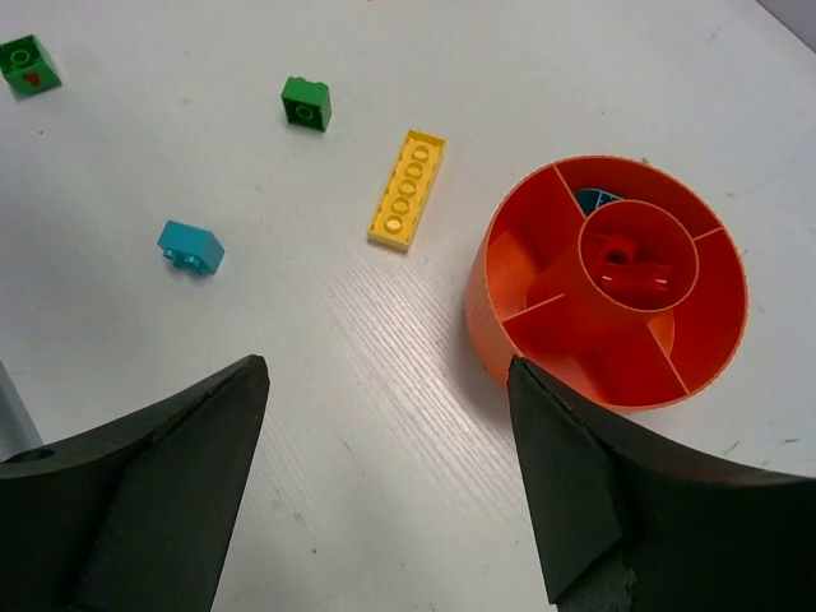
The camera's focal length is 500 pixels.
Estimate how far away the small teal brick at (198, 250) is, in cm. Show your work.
Real span ~ 4.2 cm
Opposite edges: (160, 239), (222, 258)
Span in pixels = sqrt((222 - 160)**2 + (258 - 239)**2) = 65 px
Distance from the camera = focal length * real span / span in pixels = 500 * 4.2 / 65 = 32.3 cm
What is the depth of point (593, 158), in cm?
29.4
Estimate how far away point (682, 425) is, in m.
0.34
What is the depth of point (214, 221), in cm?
37.0
